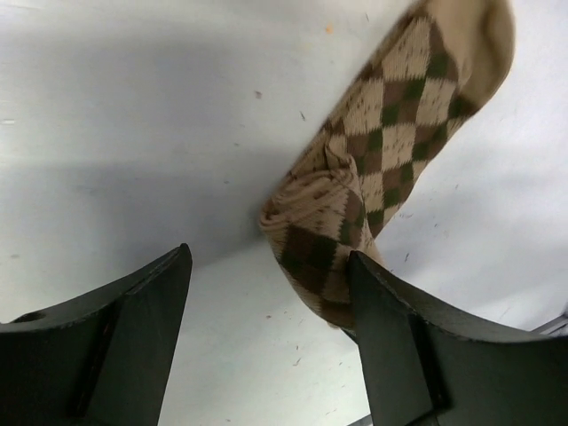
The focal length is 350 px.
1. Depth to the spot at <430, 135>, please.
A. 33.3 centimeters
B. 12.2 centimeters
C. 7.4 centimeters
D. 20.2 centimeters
D. 20.2 centimeters
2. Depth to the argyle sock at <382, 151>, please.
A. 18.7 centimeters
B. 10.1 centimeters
A. 18.7 centimeters
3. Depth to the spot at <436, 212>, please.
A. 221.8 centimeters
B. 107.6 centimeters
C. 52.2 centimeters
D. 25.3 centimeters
D. 25.3 centimeters
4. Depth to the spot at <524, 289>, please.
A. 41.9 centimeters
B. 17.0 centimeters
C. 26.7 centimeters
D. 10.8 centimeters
A. 41.9 centimeters
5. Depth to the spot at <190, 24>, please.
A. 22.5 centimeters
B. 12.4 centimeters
B. 12.4 centimeters
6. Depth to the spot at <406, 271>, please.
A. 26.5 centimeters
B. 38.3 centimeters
A. 26.5 centimeters
